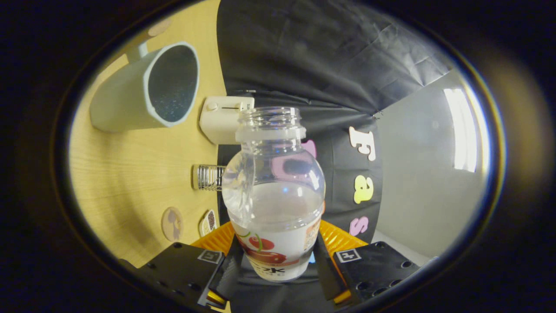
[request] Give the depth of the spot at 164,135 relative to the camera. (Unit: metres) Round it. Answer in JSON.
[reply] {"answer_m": 0.19}
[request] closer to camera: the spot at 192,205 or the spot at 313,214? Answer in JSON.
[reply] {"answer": "spot at 313,214"}
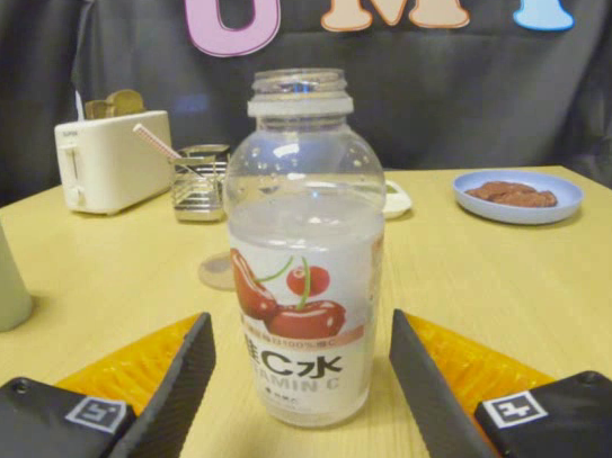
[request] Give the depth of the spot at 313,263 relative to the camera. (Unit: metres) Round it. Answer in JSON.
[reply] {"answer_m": 0.13}
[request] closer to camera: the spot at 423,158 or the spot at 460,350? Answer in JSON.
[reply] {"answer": "spot at 460,350"}
